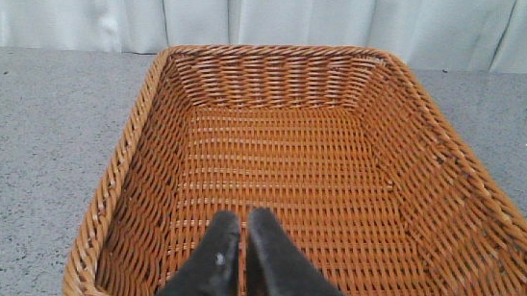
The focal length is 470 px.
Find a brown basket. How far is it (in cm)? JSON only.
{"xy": [328, 136], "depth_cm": 44.0}
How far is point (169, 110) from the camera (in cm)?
42.1
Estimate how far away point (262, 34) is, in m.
0.62
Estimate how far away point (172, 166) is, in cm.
38.2
